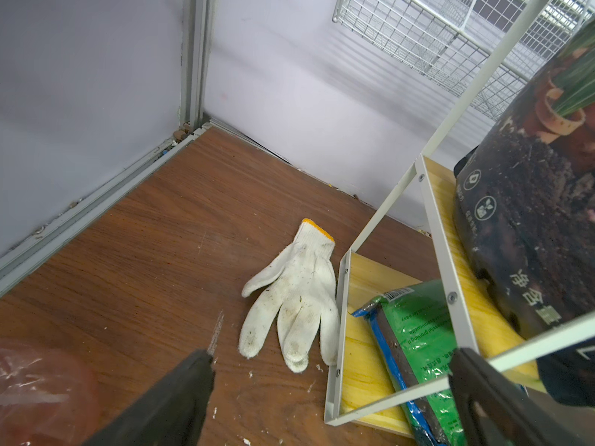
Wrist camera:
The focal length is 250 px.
**If the goal is clearance from the white glove at (296, 293), is the correct sideways move for the gripper right or left?**
right

**Lateral alignment with the bright green packet at (415, 339): which direction should the gripper move?**
right

